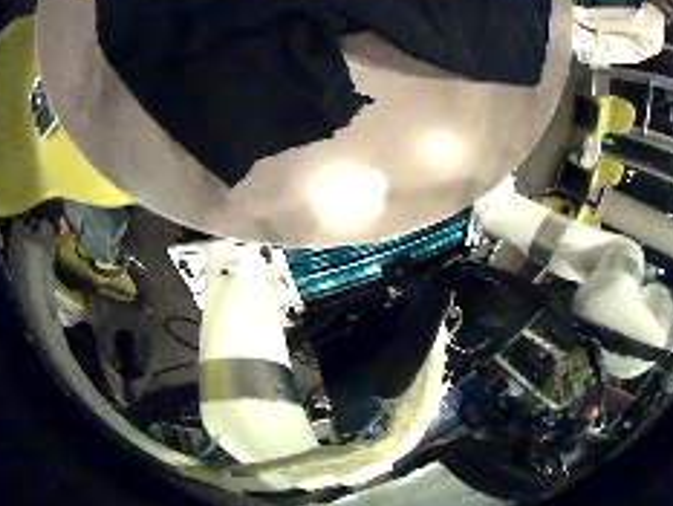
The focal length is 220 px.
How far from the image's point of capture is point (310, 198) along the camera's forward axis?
184 mm

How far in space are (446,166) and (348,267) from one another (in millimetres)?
204

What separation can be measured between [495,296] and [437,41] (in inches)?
17.04

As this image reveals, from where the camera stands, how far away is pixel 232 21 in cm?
7.5

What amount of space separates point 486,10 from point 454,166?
183 millimetres

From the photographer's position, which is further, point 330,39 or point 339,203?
point 339,203

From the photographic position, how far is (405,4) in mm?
80

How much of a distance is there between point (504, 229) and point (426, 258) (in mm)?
151

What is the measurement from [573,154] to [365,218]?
348.0 centimetres

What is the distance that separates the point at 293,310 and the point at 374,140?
0.930 ft

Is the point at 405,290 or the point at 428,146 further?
the point at 405,290

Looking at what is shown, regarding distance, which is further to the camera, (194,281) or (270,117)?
(194,281)

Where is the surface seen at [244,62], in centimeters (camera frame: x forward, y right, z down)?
(9.3, -6.3, -10.4)

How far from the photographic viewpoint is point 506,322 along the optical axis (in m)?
0.308

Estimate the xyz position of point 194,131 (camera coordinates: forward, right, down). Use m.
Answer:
(0.112, -0.093, -0.064)

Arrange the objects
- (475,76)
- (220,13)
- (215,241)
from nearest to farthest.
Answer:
1. (220,13)
2. (475,76)
3. (215,241)

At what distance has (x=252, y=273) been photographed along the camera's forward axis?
0.275 m

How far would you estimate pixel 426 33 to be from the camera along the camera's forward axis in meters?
0.095

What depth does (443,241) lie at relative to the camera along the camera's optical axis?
386 millimetres

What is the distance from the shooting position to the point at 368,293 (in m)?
0.390

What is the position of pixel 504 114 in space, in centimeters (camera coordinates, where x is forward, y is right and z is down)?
(18.3, 21.1, -15.1)

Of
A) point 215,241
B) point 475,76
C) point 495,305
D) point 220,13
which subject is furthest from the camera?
point 495,305

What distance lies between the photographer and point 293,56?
93 millimetres
